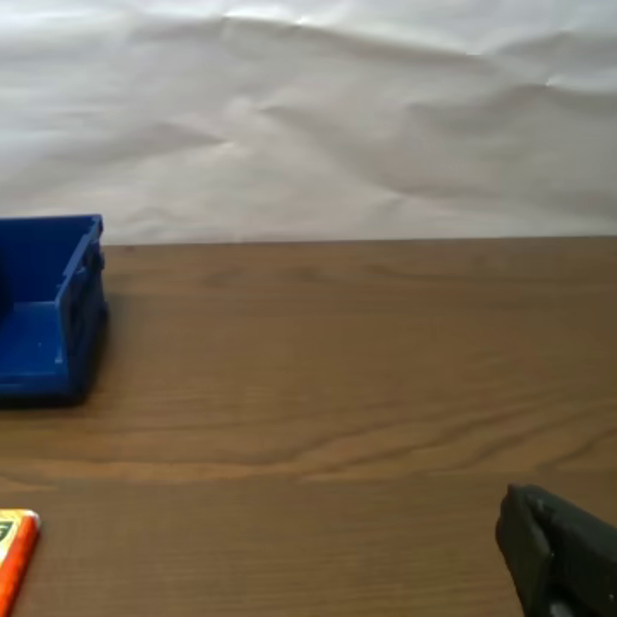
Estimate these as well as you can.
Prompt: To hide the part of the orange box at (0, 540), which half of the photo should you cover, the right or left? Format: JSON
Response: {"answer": "left"}

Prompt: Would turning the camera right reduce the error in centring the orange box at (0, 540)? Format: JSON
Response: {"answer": "no"}

